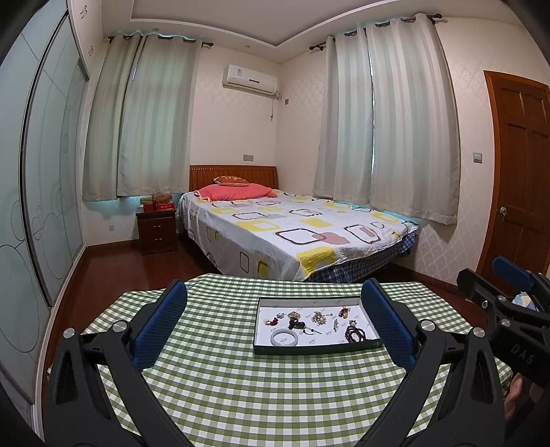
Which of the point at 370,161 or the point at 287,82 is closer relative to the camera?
the point at 370,161

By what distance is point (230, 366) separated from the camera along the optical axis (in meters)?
0.383

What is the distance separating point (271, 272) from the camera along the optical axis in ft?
3.182

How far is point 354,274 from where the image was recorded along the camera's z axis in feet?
3.629

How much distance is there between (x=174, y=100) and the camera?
2.070 metres

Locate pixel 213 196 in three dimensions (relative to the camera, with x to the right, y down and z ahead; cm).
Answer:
(-66.9, -27.7, 223.2)

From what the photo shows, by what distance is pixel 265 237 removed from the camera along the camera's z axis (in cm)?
103.8

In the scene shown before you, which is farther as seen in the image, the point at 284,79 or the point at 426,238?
the point at 284,79

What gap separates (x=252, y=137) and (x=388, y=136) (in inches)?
76.50

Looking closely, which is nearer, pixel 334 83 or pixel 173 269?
pixel 173 269

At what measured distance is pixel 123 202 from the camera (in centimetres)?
203.1

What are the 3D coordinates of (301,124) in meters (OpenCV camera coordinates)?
(0.375, -1.361, 2.738)

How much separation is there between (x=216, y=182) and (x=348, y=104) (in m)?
1.822

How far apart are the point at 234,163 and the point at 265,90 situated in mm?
1245

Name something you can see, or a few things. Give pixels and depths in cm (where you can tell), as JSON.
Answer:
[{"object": "dark nightstand", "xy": [156, 229], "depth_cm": 204.1}, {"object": "shallow dark-rimmed tray", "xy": [316, 348], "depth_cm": 41.9}, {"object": "green checked tablecloth", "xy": [223, 378], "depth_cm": 34.5}, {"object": "wooden door", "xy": [519, 172]}, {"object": "dark bead bracelet", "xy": [354, 334]}, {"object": "bed", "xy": [292, 227], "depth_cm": 126.7}]

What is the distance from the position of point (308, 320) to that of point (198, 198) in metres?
1.990

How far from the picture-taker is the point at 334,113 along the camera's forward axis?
216.7 centimetres

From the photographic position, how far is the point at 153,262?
73.70 inches
